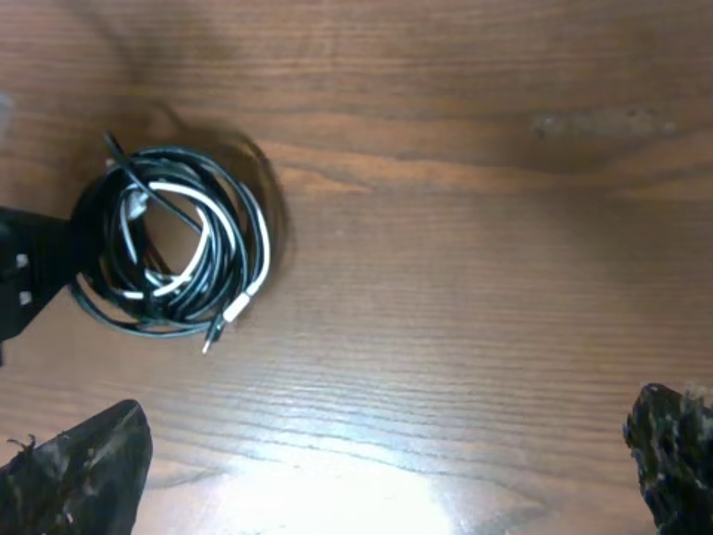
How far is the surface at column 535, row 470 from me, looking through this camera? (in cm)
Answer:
26.8
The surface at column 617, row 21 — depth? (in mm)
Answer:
284
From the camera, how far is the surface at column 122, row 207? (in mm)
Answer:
299
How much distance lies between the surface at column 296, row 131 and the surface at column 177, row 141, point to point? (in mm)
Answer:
82
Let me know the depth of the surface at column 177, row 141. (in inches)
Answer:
12.8
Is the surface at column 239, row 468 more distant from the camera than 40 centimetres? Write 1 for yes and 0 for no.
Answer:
0
